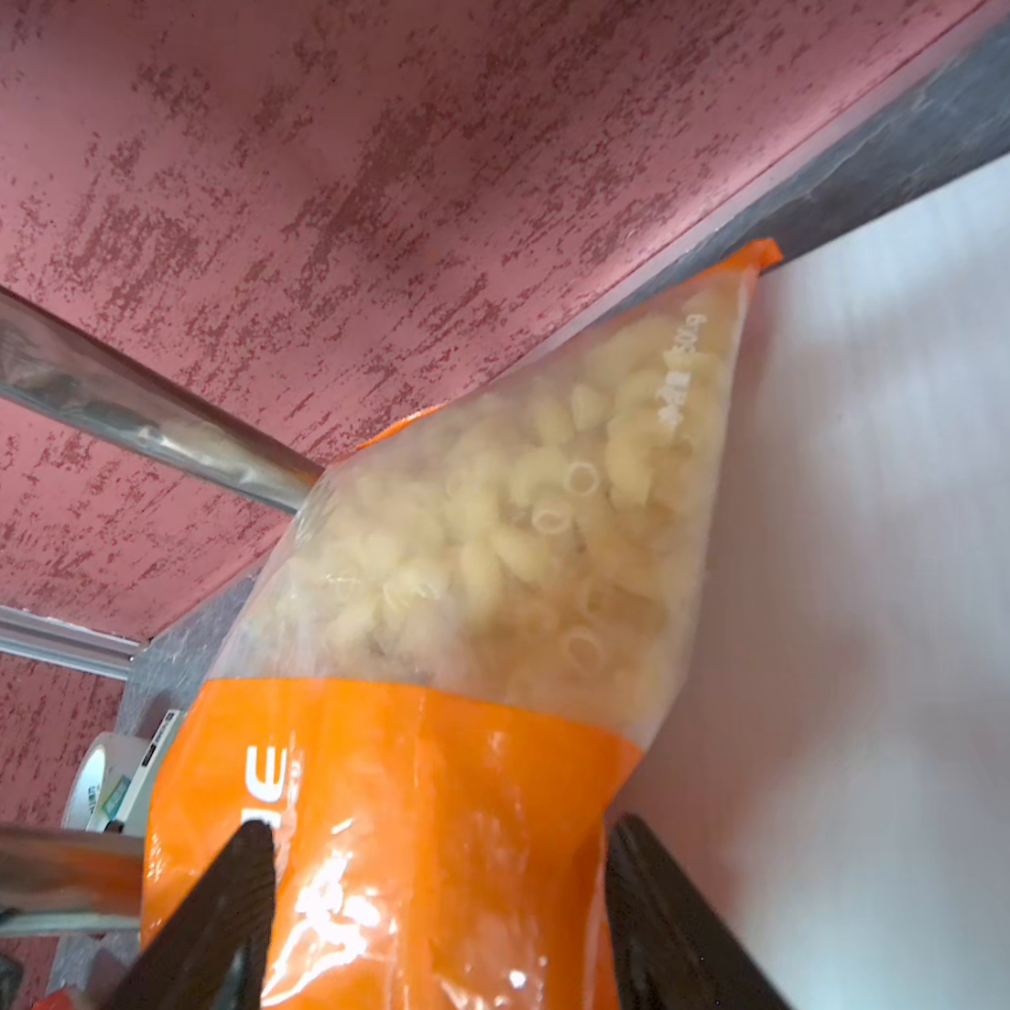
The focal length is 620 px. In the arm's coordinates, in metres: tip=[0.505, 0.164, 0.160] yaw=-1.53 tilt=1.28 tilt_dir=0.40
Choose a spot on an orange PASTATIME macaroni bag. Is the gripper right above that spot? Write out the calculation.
Orange PASTATIME macaroni bag: at (437, 696)
Spot straight below the gripper: (562, 878)
Gap right in the image ≈ -0.014 m
Gap up in the image ≈ 0.032 m
Image right, in the arm's axes = (cos(yaw), sin(yaw)) = (cos(-1.53), sin(-1.53)) = (0.041, -0.999)
Image up, in the arm's axes = (-sin(yaw), cos(yaw)) = (0.999, 0.041)
Move = gap right × image right + gap up × image up = -0.014 × (0.041, -0.999) + 0.032 × (0.999, 0.041) = (0.031, 0.015) m
Goal = tip + move = (0.505, 0.164) + (0.031, 0.015) = (0.536, 0.179) m
Distance to move = √(0.031² + 0.015²) = 0.034 m
Lined up (within 0.02 m)? 0.034 ≥ 0.02, so no
